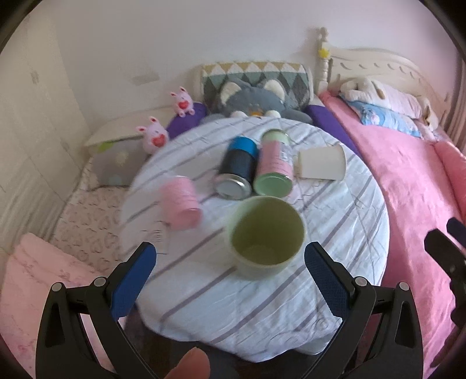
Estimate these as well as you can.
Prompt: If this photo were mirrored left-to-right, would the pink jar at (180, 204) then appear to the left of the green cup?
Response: No.

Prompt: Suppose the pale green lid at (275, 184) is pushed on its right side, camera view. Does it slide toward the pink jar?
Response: Yes.

